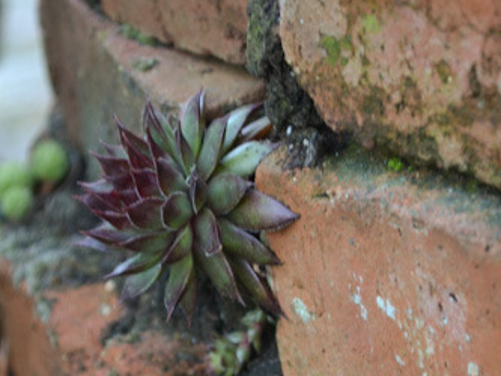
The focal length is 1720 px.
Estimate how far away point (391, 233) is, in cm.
45.0
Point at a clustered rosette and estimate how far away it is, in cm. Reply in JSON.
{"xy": [188, 206], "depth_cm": 50.4}
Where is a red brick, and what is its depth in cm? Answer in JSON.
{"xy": [464, 15], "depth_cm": 42.2}
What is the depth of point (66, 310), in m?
0.595
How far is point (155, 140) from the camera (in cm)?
51.0
